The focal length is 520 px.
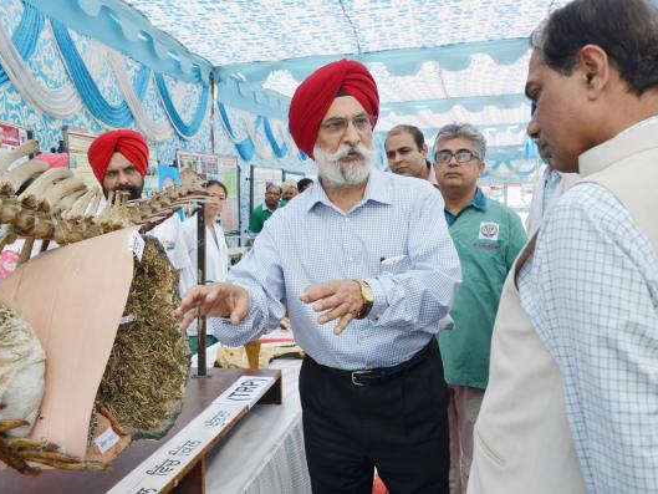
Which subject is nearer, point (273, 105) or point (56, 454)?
point (56, 454)

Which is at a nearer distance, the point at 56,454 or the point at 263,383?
the point at 56,454

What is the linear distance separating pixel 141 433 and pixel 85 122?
3.94m

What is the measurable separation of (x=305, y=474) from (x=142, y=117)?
399cm

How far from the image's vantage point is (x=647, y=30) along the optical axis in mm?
833

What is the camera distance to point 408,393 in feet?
5.40

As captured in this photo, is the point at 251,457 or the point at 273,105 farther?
the point at 273,105

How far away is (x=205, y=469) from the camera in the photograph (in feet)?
5.75

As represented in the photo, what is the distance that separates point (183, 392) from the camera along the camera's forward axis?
1229mm

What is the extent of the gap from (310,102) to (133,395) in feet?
3.66

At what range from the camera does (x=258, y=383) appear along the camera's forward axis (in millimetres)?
2123

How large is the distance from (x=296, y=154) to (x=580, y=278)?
10.2 m

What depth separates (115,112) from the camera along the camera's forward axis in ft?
15.3

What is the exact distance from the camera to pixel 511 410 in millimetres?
954

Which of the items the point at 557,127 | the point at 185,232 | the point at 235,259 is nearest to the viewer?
the point at 557,127

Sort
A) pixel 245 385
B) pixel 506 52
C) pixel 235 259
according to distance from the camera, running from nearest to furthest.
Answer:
1. pixel 245 385
2. pixel 506 52
3. pixel 235 259

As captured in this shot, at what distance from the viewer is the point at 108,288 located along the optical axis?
929mm

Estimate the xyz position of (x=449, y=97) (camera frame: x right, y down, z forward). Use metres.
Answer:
(2.19, -2.71, 9.31)

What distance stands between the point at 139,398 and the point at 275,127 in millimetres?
8459

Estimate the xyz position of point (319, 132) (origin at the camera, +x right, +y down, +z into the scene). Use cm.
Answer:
(-4, -41, 184)

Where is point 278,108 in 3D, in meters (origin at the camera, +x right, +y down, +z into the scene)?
(-0.86, -2.33, 8.70)

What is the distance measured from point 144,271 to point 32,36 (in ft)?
11.3

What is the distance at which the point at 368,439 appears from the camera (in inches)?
64.8
